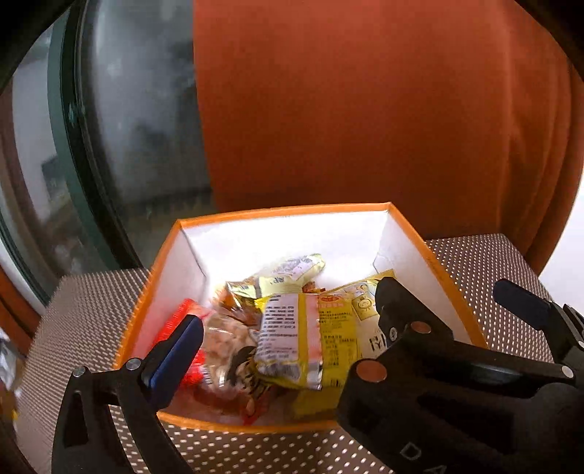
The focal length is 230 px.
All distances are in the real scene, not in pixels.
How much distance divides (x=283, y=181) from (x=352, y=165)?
94 mm

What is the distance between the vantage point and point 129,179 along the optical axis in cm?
42.1

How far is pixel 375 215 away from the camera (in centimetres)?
28.0

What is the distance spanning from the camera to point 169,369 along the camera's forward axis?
0.232 ft

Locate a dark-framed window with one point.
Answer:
[110, 128]

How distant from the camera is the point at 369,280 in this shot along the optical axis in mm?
245

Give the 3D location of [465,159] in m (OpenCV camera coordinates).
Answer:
(0.292, -0.157, 0.280)

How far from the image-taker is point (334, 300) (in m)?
0.186

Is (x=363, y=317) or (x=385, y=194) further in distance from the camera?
(x=385, y=194)

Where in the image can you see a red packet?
(179, 316)

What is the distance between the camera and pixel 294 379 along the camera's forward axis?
0.464 feet

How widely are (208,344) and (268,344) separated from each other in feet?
0.169

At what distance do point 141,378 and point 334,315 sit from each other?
0.473 feet

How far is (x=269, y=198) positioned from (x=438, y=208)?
0.303 metres

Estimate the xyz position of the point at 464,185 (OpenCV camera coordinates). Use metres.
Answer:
(0.312, -0.122, 0.315)

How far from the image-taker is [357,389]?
5.0 cm

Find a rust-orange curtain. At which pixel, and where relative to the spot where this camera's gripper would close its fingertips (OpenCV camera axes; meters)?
(365, 109), offset (0.087, -0.208, 0.096)

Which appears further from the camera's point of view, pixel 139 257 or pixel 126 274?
pixel 139 257

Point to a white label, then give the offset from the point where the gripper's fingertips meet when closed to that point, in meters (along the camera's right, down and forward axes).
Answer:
(292, 339), offset (-0.001, 0.030, 0.026)

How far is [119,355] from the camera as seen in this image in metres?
0.118

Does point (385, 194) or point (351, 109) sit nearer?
point (351, 109)
